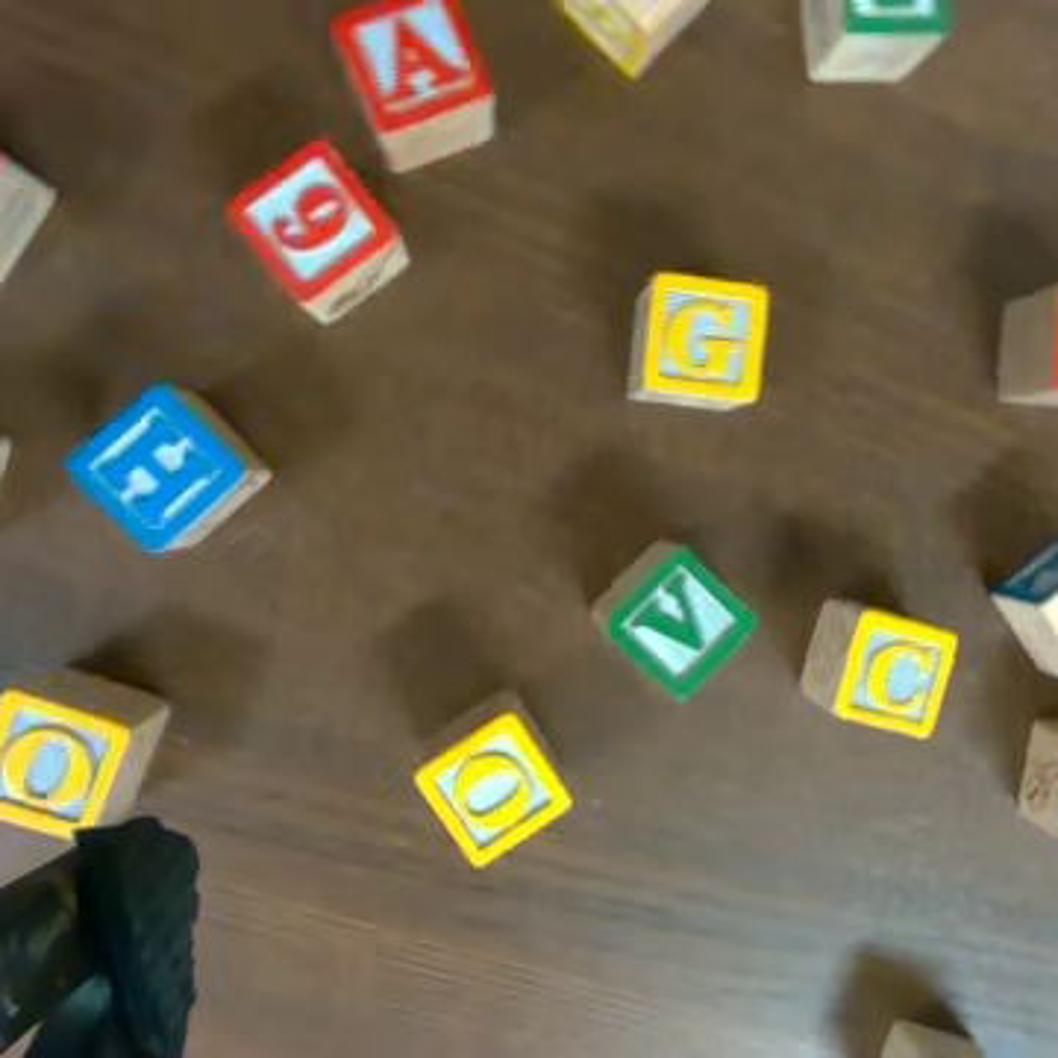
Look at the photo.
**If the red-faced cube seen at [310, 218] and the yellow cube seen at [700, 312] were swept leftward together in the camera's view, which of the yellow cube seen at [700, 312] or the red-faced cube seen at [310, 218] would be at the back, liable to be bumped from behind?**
the yellow cube

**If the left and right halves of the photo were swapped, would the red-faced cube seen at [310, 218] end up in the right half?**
yes

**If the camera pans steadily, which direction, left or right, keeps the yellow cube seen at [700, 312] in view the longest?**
right

